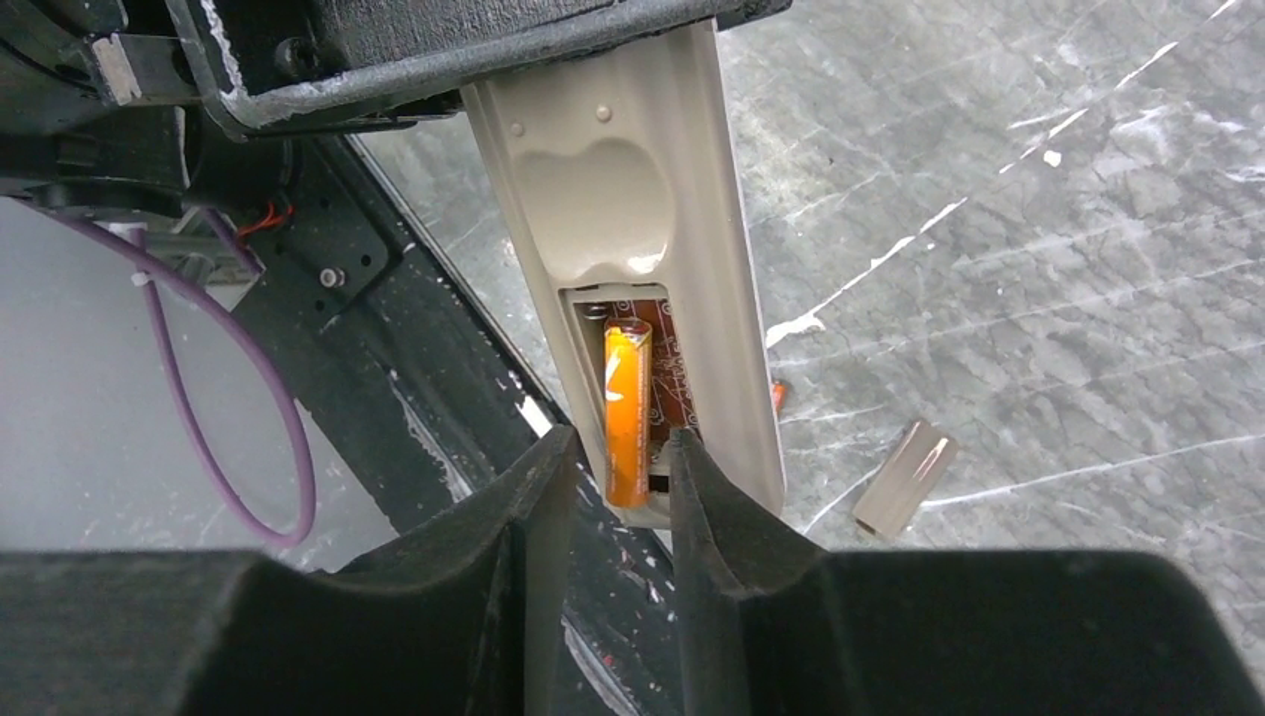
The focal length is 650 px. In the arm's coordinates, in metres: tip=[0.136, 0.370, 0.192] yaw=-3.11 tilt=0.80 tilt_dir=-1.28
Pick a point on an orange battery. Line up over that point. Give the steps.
Orange battery: pixel (630, 331)
Spot straight below the gripper: (619, 436)
Error right in the picture ≈ 0.006 m
Error up in the picture ≈ 0.025 m
Picture right, in the arm's axes = (cos(yaw), sin(yaw)) = (cos(-3.11), sin(-3.11)) = (-1.000, -0.032)
Picture up, in the arm's axes = (-sin(yaw), cos(yaw)) = (0.032, -1.000)
Move = error right × picture right + error up × picture up = 0.006 × (-1.000, -0.032) + 0.025 × (0.032, -1.000) = (-0.005, -0.025) m
Target = tip + move = (0.136, 0.370) + (-0.005, -0.025) = (0.131, 0.345) m
Length of the move = √((-0.005)² + (-0.025)²) = 0.025 m
Lined up already (within 0.02 m)? 0.025 ≥ 0.02, so no
